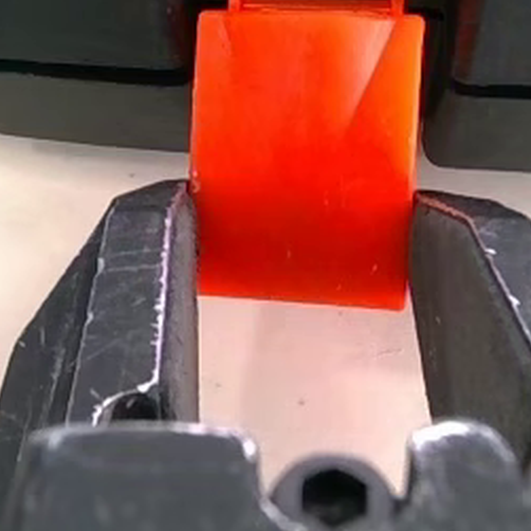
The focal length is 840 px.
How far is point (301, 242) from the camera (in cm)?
10.4
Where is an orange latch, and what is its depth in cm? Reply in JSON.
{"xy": [305, 121], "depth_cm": 10.2}
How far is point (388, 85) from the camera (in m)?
0.101
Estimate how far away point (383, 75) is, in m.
0.101
